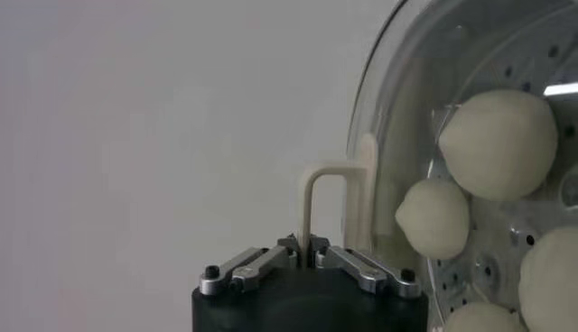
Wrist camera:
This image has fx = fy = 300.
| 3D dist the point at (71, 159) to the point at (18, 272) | 24.5 cm. |
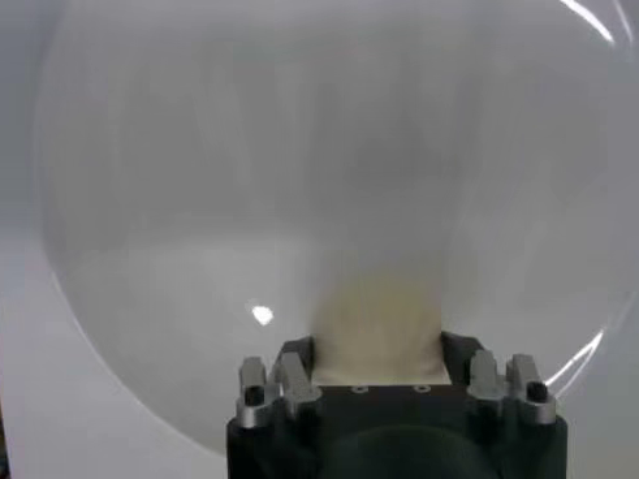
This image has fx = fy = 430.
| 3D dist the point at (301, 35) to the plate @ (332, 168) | 6.8 cm. |
